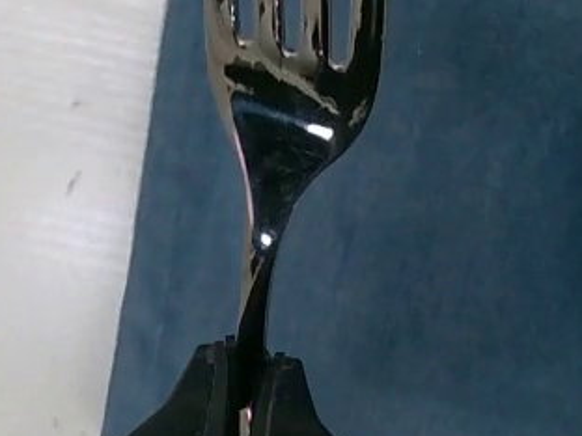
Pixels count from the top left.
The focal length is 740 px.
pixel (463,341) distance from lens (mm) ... 229
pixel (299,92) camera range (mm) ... 138
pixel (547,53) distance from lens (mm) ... 198
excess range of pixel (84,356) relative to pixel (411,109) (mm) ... 47
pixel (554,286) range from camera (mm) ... 220
